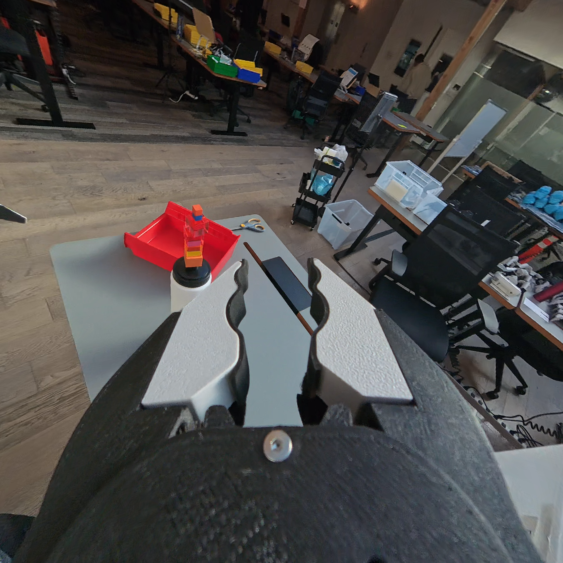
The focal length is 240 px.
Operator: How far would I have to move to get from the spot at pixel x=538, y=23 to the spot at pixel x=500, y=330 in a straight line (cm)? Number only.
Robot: 682.2
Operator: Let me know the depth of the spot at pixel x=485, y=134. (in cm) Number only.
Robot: 313.2
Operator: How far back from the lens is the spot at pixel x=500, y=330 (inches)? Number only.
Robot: 70.1
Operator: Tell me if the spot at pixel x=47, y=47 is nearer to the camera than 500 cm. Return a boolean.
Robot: True
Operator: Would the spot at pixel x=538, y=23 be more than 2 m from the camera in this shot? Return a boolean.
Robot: True
